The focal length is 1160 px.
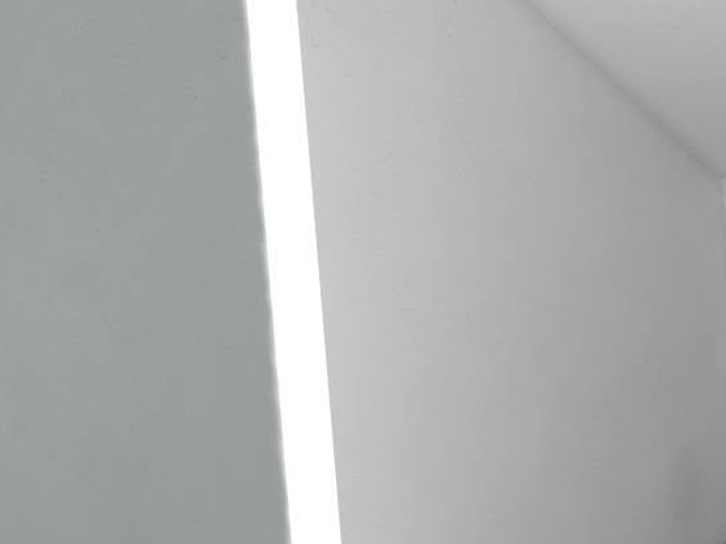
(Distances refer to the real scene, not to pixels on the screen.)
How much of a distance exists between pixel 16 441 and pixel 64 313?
483mm

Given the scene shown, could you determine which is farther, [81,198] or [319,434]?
[81,198]

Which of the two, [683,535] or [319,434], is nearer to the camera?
[319,434]

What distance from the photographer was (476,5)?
11.1 ft

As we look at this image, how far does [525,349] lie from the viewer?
3553mm

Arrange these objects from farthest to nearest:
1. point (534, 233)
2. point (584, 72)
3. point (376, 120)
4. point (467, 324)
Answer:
1. point (584, 72)
2. point (534, 233)
3. point (467, 324)
4. point (376, 120)

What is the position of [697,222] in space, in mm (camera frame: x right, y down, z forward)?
(1356, -195, 4606)

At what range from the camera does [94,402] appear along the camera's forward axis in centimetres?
341

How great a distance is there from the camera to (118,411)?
11.0 ft

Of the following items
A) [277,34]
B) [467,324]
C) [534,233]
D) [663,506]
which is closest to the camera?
[277,34]

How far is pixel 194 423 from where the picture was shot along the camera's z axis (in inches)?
124

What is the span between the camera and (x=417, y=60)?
3.14 metres

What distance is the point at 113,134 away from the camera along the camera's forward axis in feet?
10.6

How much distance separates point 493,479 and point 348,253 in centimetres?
92

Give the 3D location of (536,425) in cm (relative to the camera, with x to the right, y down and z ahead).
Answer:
(54, 47, 360)

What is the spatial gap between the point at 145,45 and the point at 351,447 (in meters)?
1.19

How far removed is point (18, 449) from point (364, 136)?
1523 mm

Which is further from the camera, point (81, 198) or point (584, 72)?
point (584, 72)

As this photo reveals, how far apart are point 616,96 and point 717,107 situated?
15.5 inches

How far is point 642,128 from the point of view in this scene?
4228 millimetres

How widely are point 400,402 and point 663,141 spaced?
1872mm

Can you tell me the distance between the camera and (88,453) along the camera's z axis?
3.45 metres

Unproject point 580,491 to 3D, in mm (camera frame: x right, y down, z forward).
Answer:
(709, 712, 3803)
